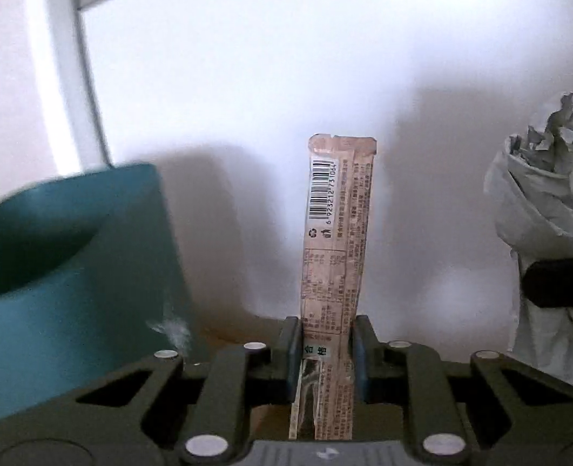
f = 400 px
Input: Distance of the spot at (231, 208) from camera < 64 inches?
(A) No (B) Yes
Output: (B) Yes
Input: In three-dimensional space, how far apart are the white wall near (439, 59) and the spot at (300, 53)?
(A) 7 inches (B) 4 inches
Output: (A) 7 inches
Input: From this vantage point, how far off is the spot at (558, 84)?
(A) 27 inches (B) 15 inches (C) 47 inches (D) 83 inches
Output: (B) 15 inches
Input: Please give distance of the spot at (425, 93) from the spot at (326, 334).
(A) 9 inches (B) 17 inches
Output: (B) 17 inches
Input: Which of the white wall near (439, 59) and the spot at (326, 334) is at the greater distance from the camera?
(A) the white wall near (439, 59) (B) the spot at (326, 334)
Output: (A) the white wall near (439, 59)
